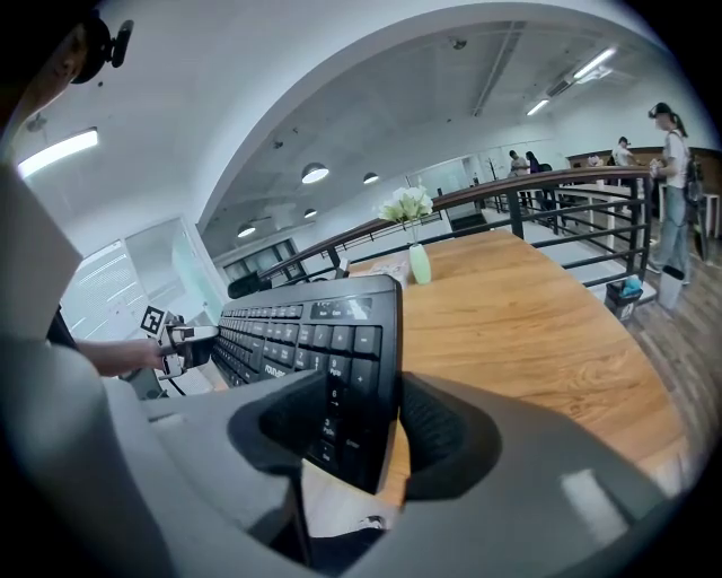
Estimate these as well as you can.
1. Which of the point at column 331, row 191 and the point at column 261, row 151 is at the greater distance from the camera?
The point at column 331, row 191.
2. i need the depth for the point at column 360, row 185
5.46 m.
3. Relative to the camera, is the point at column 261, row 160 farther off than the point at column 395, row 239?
No.
